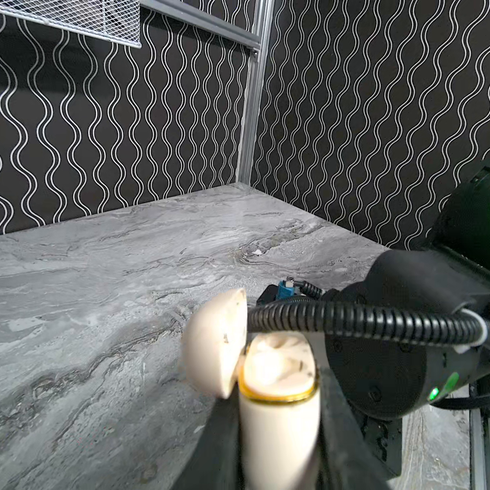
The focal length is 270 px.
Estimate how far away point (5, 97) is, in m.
0.44
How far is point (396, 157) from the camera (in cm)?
69.8
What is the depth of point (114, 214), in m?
0.59
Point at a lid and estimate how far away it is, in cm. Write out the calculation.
Pixel: (215, 330)
Edges: (184, 330), (244, 346)
Size in the image = √((244 − 184)² + (346 − 330)²) = 62 px
Real size ≈ 1.8 cm
Distance from the camera = focal length × real size / size in the image = 270 × 1.8 / 62 = 7.8 cm
